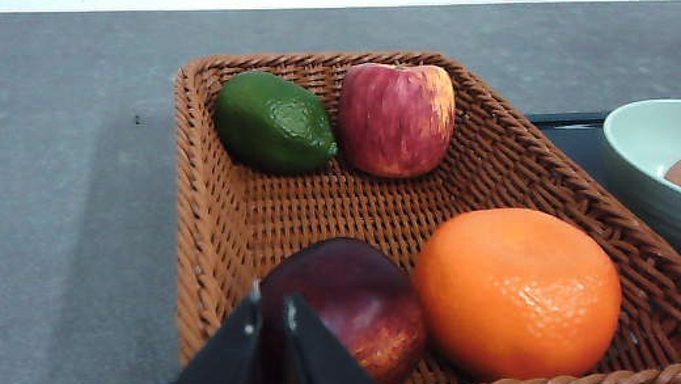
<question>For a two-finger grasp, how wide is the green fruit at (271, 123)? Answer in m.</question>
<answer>0.057 metres.</answer>
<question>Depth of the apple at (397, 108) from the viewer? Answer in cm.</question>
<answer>33.8 centimetres.</answer>
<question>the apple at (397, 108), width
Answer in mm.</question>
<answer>68 millimetres.</answer>
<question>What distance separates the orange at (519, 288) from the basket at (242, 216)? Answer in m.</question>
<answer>0.161 metres.</answer>
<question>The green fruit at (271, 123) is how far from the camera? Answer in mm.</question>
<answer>352 millimetres.</answer>
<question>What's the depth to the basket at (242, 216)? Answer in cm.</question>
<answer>33.4 centimetres.</answer>
